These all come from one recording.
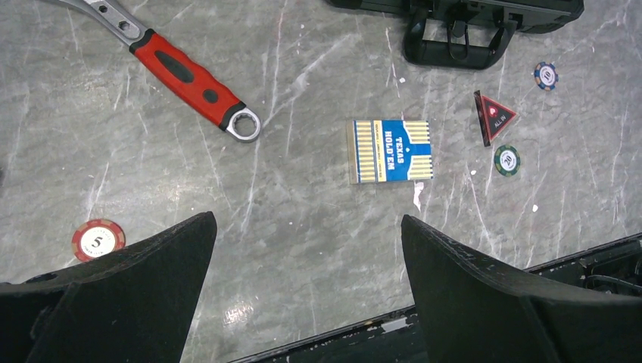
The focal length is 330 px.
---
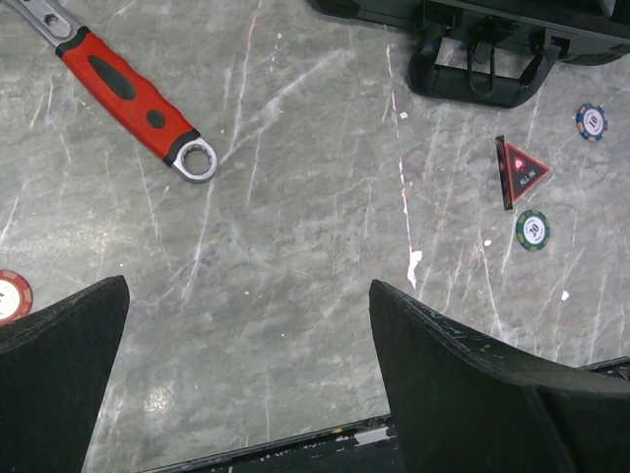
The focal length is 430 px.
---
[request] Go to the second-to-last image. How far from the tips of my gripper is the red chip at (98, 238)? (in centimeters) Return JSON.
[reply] {"result_cm": 23.0}
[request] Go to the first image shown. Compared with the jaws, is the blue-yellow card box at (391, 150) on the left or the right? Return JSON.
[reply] {"result": "right"}
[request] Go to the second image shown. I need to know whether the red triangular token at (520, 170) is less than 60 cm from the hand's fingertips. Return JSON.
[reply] {"result": true}
